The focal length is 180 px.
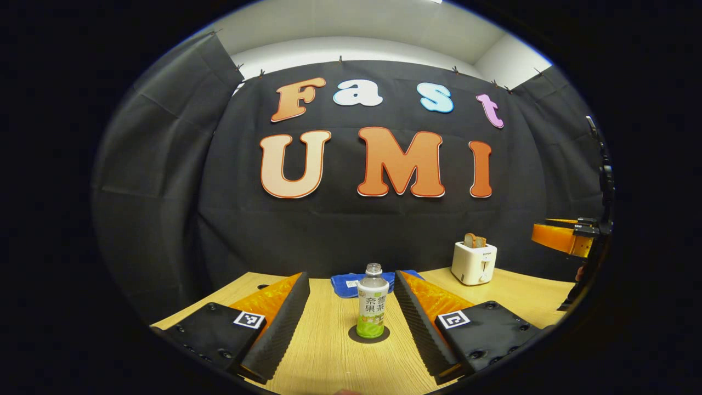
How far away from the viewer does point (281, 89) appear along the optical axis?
75.5 centimetres

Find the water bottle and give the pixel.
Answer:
(372, 302)

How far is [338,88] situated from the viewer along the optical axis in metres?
0.745

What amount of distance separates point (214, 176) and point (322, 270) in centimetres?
72.4

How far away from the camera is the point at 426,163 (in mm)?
686

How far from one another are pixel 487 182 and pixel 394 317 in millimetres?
814

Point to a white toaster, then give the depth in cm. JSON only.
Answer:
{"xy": [474, 263], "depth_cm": 49.4}

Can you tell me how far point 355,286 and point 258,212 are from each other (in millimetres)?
521

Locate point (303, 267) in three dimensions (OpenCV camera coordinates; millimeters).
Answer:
(-196, 315, 667)

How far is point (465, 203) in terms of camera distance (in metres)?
0.696

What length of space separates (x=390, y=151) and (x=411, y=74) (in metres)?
0.688

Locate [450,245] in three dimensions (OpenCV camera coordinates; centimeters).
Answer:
(46.6, 23.5, 70.0)

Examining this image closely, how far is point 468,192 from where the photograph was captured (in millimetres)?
698

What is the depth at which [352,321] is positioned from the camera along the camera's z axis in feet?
1.223

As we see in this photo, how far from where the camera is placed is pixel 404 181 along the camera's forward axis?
677mm

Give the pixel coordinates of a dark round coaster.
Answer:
(362, 340)

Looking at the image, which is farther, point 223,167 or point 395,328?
point 223,167

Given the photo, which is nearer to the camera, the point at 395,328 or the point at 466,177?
the point at 395,328

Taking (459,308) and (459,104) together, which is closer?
(459,308)

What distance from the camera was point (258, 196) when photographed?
67.3 centimetres
